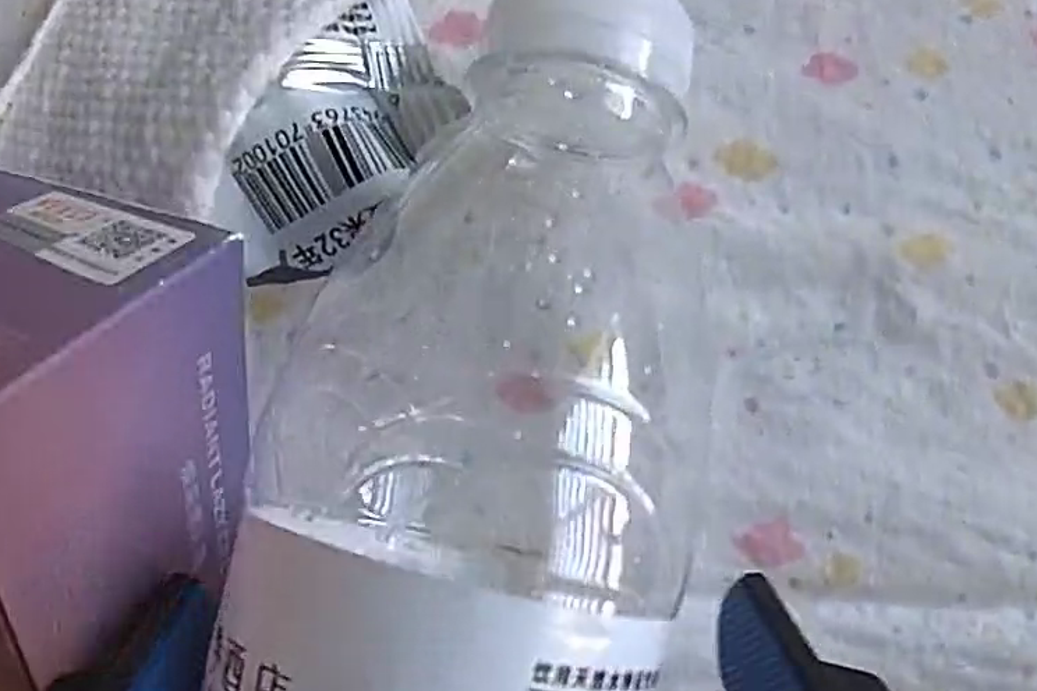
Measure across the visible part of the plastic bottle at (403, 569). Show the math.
Actual span ≈ 4.9 cm
Edge pixels: (238, 535), (672, 627)
Span in the image = √((672 - 238)² + (627 - 535)²) = 444 px
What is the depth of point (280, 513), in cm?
9.0
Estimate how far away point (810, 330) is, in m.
0.133
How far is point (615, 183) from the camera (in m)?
0.107
